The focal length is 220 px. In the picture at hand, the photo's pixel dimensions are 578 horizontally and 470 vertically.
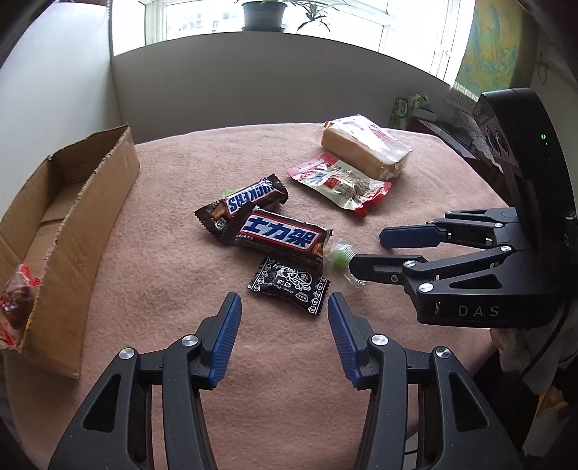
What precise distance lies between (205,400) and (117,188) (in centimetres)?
20.6

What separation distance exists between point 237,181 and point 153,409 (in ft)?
0.719

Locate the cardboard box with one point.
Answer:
[90, 203]

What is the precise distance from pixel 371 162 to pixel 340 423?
26.2 cm

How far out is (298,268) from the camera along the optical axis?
158 millimetres

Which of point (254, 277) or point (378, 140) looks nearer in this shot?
point (254, 277)

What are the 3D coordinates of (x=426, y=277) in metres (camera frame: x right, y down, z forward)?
(0.075, 0.020, 0.100)

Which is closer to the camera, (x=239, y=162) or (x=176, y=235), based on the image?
(x=176, y=235)

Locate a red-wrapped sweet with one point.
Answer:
(16, 300)

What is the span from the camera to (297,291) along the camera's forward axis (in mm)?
144

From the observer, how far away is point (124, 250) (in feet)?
0.520

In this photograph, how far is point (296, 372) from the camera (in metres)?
0.116

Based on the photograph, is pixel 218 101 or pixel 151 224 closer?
pixel 151 224

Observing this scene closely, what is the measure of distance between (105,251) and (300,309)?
178 millimetres

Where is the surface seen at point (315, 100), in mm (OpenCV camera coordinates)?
(117, -531, 722)

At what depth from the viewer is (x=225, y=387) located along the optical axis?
106 millimetres

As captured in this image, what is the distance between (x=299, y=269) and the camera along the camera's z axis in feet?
0.518

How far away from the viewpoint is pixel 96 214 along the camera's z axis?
13.8cm

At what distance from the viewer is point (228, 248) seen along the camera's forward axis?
171 millimetres
